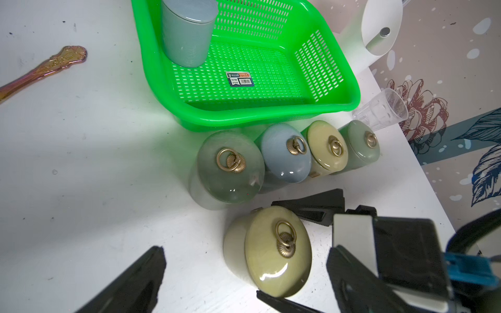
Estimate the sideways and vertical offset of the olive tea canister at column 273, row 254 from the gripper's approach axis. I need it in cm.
2.5 to the right, then 6.8 down

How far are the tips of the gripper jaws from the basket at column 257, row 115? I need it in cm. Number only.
15.1

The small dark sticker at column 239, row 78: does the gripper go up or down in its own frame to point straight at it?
up

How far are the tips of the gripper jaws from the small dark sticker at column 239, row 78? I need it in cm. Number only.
32.1

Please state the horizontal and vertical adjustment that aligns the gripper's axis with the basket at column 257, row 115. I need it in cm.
1.2 to the right, then 3.0 up

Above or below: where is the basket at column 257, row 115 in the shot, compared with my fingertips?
above

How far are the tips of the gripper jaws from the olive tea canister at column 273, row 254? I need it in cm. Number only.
8.6

